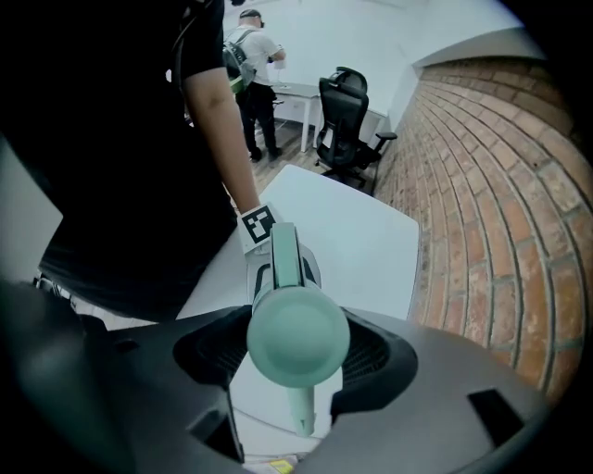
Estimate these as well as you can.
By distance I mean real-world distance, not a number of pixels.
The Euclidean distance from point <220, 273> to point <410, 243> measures 62.6 cm.
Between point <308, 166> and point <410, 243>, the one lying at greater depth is point <308, 166>.
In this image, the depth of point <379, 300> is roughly 34.3 cm.
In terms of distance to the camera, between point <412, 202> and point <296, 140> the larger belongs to point <296, 140>.
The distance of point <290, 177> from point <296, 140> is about 191.2 cm.
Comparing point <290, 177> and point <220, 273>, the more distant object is point <290, 177>.
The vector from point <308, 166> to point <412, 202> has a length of 138.4 cm.
